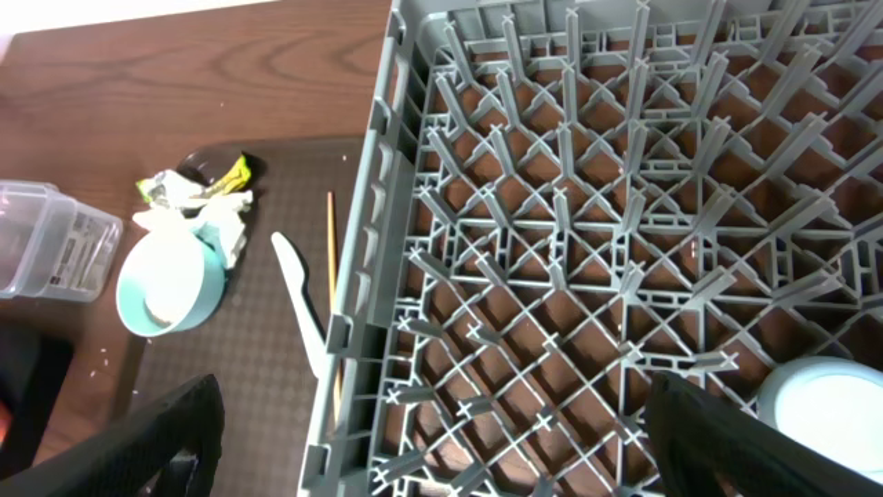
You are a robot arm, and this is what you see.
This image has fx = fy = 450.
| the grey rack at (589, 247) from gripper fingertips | 31.2 centimetres |
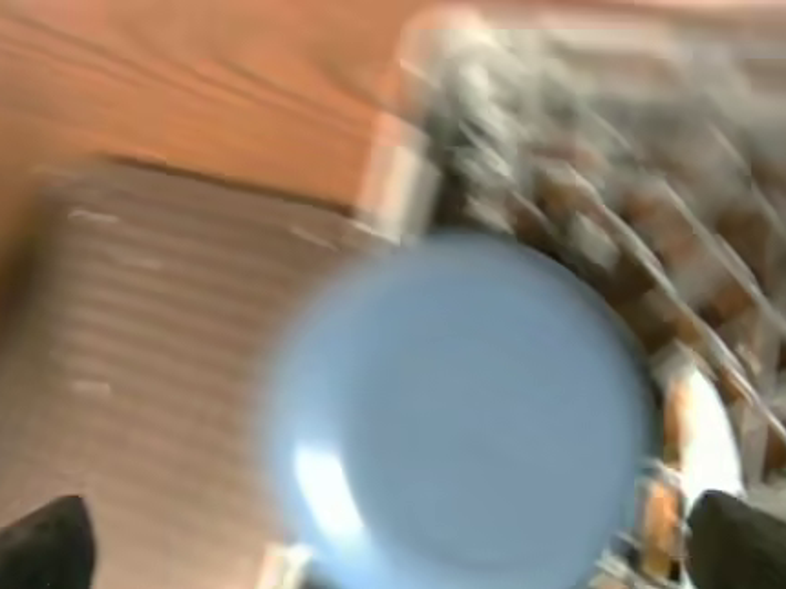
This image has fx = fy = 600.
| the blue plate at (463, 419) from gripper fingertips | 16.8 centimetres |
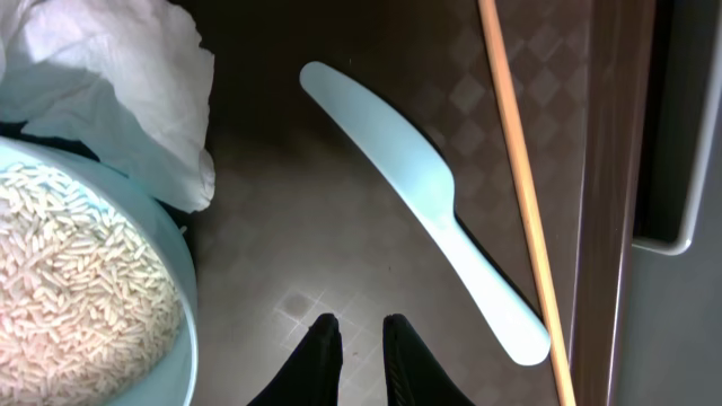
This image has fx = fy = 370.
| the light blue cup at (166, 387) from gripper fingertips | 8.5 centimetres |
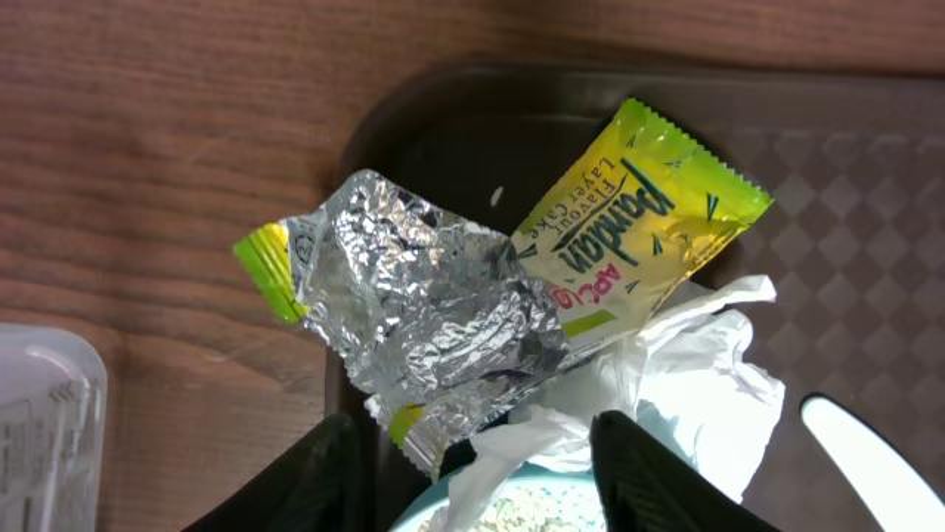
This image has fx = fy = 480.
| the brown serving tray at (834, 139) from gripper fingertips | 16.9 centimetres |
